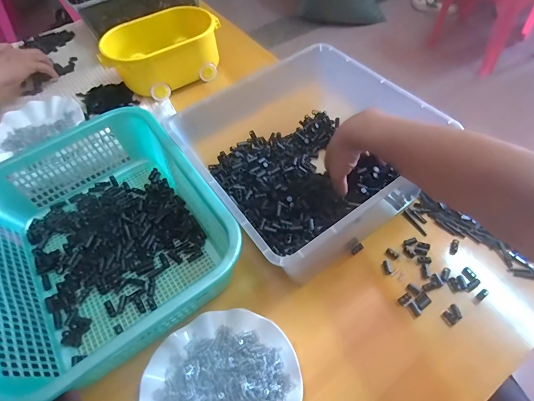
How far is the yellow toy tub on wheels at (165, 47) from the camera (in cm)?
74.9
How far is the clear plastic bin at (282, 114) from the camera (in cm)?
52.3
